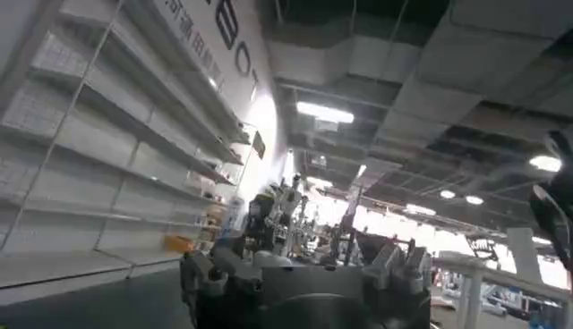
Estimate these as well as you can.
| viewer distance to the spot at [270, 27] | 4587 millimetres |
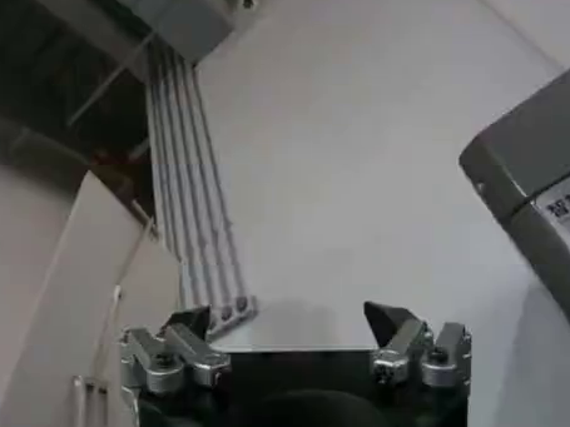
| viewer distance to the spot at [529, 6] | 1602 millimetres |
